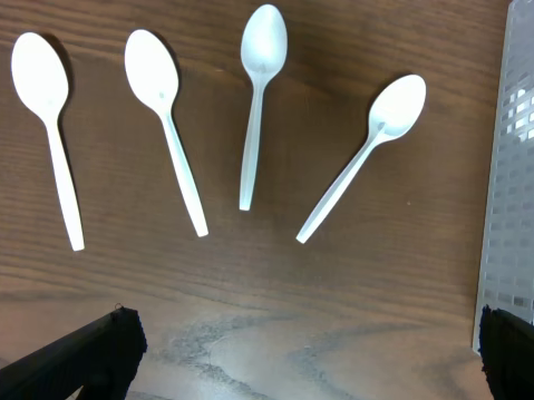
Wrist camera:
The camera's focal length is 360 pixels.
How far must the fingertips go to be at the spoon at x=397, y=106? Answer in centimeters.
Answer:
Around 25 centimeters to the spoon at x=397, y=106.
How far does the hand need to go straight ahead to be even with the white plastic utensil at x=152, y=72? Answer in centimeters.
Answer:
23 centimeters.
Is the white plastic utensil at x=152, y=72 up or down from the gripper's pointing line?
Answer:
Go up.
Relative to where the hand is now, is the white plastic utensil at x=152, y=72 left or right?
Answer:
Left, I think.
